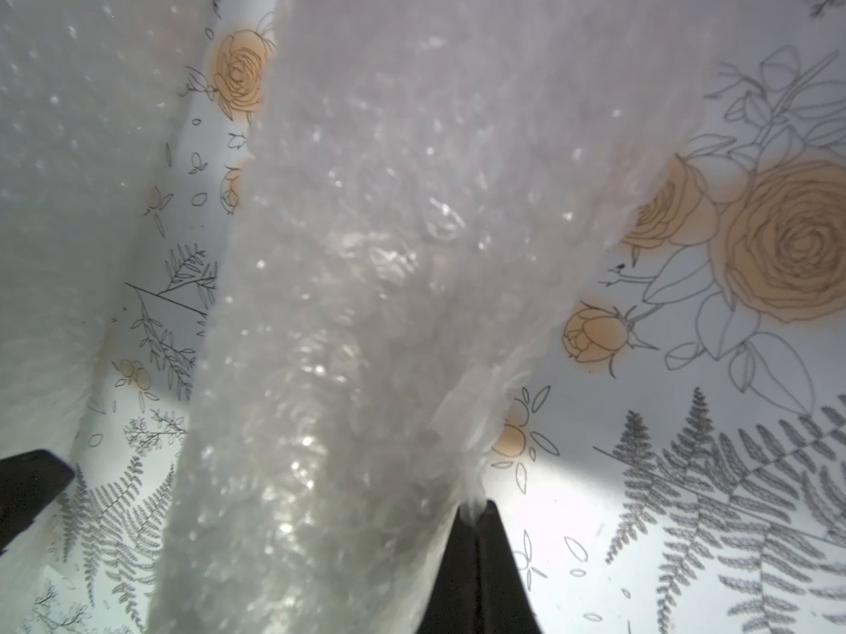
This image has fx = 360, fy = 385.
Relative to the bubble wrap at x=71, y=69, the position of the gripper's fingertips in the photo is lower.
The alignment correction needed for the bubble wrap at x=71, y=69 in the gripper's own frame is 4.6 inches to the left and 4.0 inches up.
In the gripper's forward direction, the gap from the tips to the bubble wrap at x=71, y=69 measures 2.3 inches.
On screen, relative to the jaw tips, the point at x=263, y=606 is lower.
